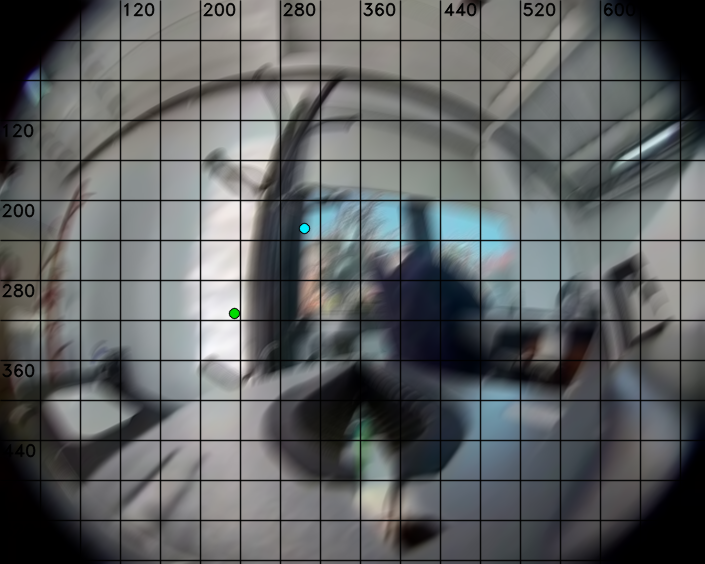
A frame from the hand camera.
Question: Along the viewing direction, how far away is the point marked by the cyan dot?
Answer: approx. 81.1 cm

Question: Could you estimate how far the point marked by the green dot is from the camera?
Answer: approx. 46.1 cm

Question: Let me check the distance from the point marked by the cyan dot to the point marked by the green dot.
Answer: approx. 52.8 cm

